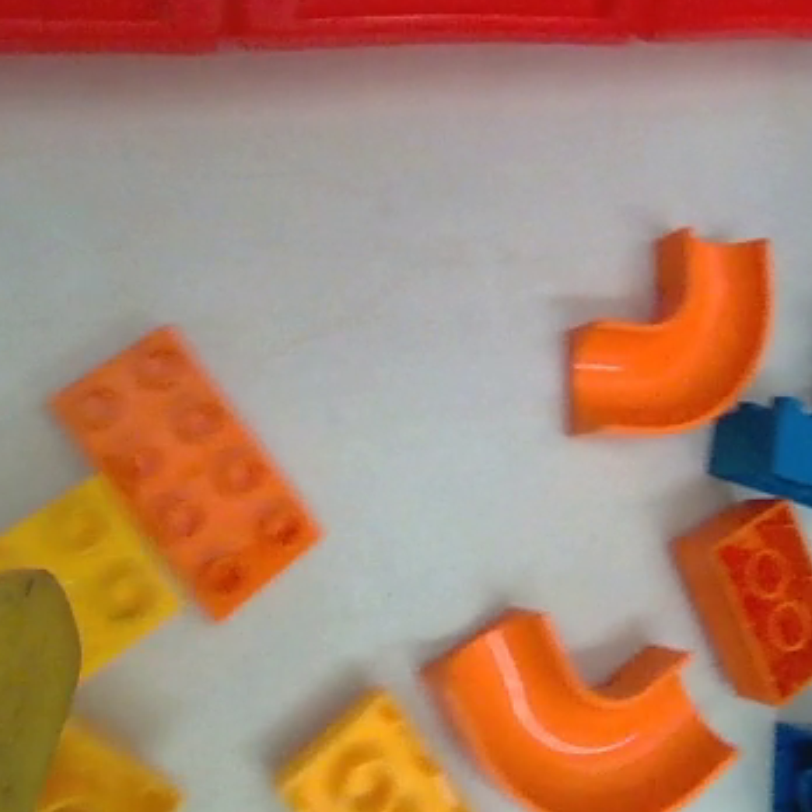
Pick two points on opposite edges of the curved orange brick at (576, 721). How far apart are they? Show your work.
True size ≈ 6.0 cm
Edge pixels: (495, 776), (681, 651)
Apparent size = sqrt((681 - 495)^2 + (776 - 651)^2) = 224 px
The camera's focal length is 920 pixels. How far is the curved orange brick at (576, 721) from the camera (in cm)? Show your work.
Depth = focal length * true size / apparent size = 920 * 6.0 / 224 = 24.6 cm
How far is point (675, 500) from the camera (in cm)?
27.5
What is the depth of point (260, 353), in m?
0.233
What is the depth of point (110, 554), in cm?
17.5
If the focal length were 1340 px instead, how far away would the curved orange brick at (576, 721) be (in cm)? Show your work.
Depth = focal length * true size / apparent size = 1340 * 6.0 / 224 = 35.9 cm
